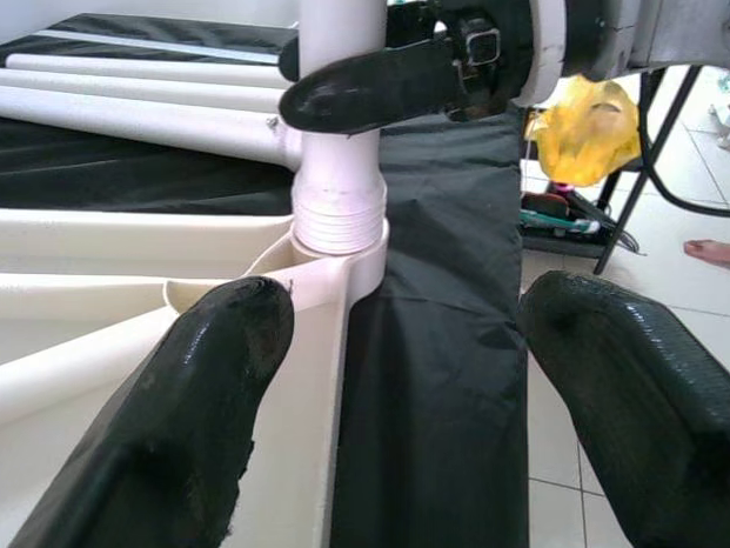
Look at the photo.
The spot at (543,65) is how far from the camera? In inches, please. Estimated at 7 in.
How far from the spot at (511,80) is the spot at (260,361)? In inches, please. It's about 6 in.
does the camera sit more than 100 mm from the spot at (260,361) nope
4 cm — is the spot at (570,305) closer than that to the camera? nope
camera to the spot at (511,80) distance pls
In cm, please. It's 18 cm away.
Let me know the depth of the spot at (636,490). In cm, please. The depth is 7 cm.
